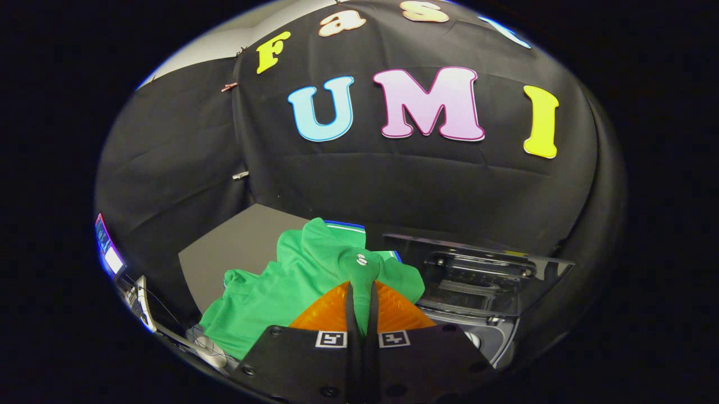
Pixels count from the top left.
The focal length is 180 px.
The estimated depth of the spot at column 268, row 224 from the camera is 41.4 centimetres.
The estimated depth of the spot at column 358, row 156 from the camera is 75.0 centimetres.
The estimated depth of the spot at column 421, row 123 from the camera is 55.9 centimetres.
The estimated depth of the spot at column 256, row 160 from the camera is 105.9 centimetres.
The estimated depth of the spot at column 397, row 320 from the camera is 8.3 centimetres.
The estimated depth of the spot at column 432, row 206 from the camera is 72.7 centimetres.
